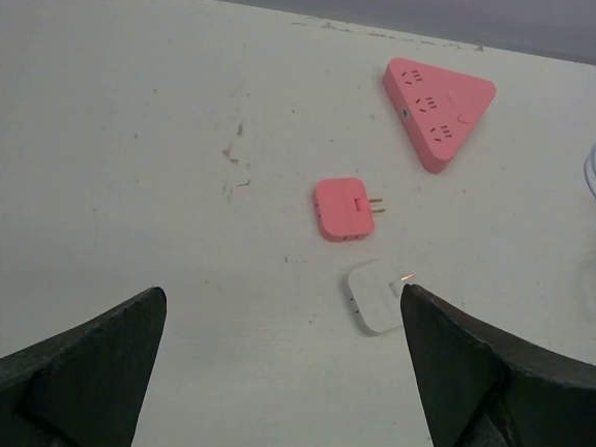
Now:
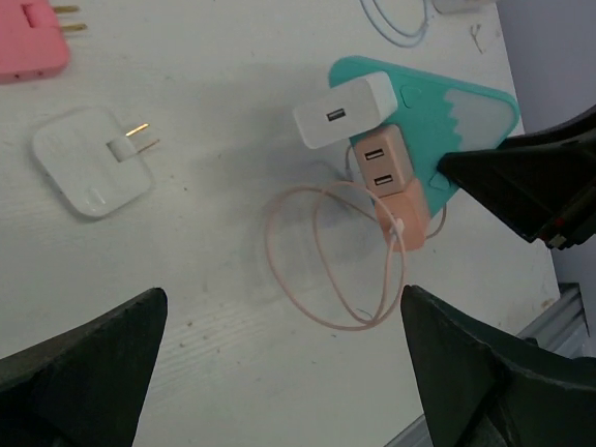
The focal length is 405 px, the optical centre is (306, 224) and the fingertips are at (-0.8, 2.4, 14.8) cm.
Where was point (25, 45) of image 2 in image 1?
[352, 220]
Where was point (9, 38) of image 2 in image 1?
[346, 217]
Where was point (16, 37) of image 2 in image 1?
[349, 216]
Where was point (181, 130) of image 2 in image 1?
[436, 281]
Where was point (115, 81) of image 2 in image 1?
[397, 244]
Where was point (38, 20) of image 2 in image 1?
[361, 207]
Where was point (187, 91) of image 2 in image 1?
[443, 253]
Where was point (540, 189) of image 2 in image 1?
out of view
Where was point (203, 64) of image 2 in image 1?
[455, 235]
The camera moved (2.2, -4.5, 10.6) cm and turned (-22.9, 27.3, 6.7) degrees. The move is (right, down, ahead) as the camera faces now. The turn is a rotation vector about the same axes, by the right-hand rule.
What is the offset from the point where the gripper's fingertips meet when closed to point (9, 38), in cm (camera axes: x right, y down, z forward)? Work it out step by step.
Match in image 1: (346, 217)
Lens distortion: small
Without the rotation = (346, 217) rotated by (22.9, -27.3, -6.7) degrees = (124, 41)
Shift in x = 124 - 9 = 115 px
Pixels from centre = 124 - 306 = -182 px
Depth = (focal length * move right - pixels from centre * move ahead) / shift = (405 * 2.2 - (-182) * 10.6) / 115 = (891 - (-1929.2)) / 115 = 2820.2 / 115 = 24.5 cm
Right of the camera ~ -18.2 cm
Down from the camera ~ -11.4 cm
Offset = (right, down, depth) - fingertips = (-18.2, -11.4, 24.5) - (-0.8, 2.4, 14.8) = (-17.4, -13.8, 9.7) cm
Is that point where the fingertips would close? no
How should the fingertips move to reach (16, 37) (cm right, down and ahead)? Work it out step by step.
Match in image 1: (349, 216)
Lens distortion: small
Without the rotation = (349, 216) rotated by (22.9, -27.3, -6.7) degrees = (128, 40)
Shift in x = 128 - 16 = 112 px
Pixels from centre = 128 - 306 = -178 px
Depth = (focal length * move right - pixels from centre * move ahead) / shift = (405 * 2.2 - (-178) * 10.6) / 112 = (891 - (-1886.8)) / 112 = 2777.8 / 112 = 24.8 cm
Right of the camera ~ -18.1 cm
Down from the camera ~ -11.6 cm
Offset = (right, down, depth) - fingertips = (-18.1, -11.6, 24.8) - (-0.8, 2.4, 14.8) = (-17.3, -14.0, 10.0) cm
Is that point where the fingertips would close? no
